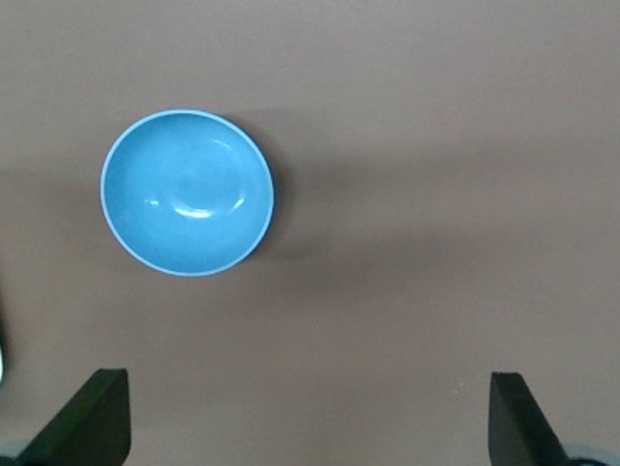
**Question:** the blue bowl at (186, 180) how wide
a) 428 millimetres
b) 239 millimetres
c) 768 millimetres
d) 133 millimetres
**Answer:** d) 133 millimetres

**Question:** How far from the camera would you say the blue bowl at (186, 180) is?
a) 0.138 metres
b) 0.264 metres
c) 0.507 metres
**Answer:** c) 0.507 metres

